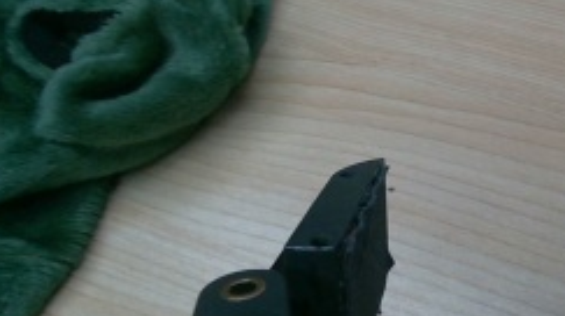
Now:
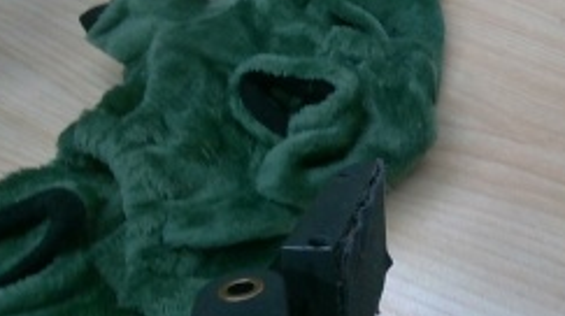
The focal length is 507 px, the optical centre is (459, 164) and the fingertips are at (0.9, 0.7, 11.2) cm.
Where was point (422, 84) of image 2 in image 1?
[226, 6]
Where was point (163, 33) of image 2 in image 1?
out of view
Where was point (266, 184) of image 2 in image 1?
[42, 124]
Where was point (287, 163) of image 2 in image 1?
[60, 95]
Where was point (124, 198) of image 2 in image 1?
out of view
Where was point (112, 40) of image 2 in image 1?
out of view
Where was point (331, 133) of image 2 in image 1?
[114, 59]
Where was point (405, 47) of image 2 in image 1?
out of view
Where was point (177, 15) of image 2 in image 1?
out of view
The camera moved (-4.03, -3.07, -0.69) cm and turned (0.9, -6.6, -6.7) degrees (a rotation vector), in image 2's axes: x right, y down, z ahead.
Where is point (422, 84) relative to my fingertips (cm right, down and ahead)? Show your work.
Match in image 1: (226, 6)
Lens distortion: small
Corrected for the turn = (226, 6) rotated by (-0.9, 6.6, 6.7) degrees = (313, 0)
Shift in x = 313 - 422 = -109 px
Pixels from centre = 313 - 459 = -146 px
Depth = (focal length * move right - pixels from centre * move ahead) / shift = (507 * (-4.03) - (-146) * (-0.69)) / (-109) = (-2043.21 - 100.74) / (-109) = -2143.95 / (-109) = 19.7 cm
Right of the camera = (x - centre x) * depth / focal length = (422 - 459) * 19.7 / 507 = -1.4 cm
Down from the camera = (y - centre y) * depth / focal length = (84 - 164) * 19.7 / 507 = -3.1 cm
Offset = (right, down, depth) - fingertips = (-1.4, -3.1, 19.7) - (0.9, 0.7, 11.2) = (-2.3, -3.8, 8.5) cm
Would the fingertips close on that exact spot? no
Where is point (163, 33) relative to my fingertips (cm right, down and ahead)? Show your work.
Match in image 1: out of view, so can't triangulate
Depth ≈ 22.4 cm
Right of the camera = (x - centre x) * depth / focal length = (163 - 459) * 22.4 / 507 = -13.1 cm
Down from the camera = (y - centre y) * depth / focal length = (33 - 164) * 22.4 / 507 = -5.8 cm
Offset = (right, down, depth) - fingertips = (-13.1, -5.8, 22.4) - (0.9, 0.7, 11.2) = (-14.0, -6.5, 11.2) cm
Would the fingertips close on that exact spot? no
